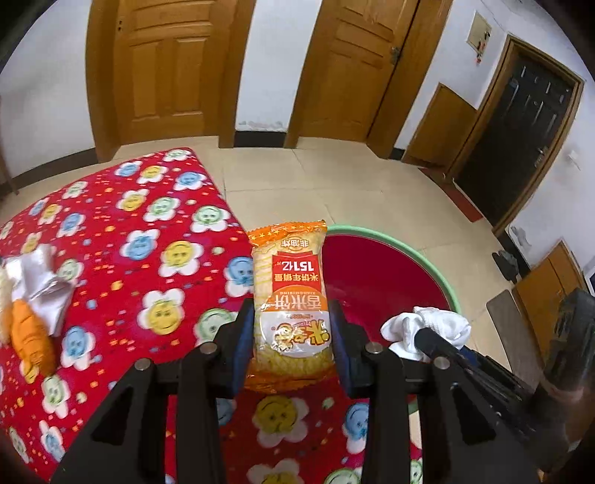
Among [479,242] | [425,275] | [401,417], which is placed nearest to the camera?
[401,417]

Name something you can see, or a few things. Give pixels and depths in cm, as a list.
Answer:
- red basin [372,268]: 33.3 cm
- bench [141,238]: 17.9 cm
- orange snack pack [289,298]: 11.1 cm

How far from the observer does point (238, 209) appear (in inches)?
40.92

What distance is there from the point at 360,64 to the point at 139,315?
1.962 metres

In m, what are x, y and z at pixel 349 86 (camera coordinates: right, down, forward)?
(0.428, -1.261, 1.450)

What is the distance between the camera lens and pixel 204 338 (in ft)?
0.456

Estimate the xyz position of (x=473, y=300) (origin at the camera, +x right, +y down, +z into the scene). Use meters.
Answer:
(1.036, 0.309, 1.001)

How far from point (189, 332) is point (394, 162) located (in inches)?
84.79

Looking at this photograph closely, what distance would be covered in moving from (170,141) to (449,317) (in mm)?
1735

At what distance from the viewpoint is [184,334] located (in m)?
0.138

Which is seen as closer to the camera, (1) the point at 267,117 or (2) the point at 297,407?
(2) the point at 297,407

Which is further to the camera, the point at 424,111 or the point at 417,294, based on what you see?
the point at 424,111

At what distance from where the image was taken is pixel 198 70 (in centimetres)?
102.4

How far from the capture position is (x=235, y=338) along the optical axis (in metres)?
0.085

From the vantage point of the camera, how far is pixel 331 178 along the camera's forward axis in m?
1.387

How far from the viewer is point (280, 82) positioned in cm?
111.7

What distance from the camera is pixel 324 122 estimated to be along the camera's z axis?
1674mm

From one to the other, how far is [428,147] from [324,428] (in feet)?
7.926
